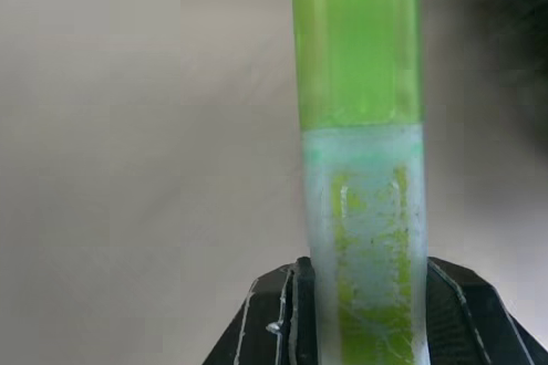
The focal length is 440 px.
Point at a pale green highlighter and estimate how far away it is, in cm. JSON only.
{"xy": [358, 35], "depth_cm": 7.6}
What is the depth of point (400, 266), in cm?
8.4
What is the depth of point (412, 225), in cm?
8.3
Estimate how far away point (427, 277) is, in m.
0.085
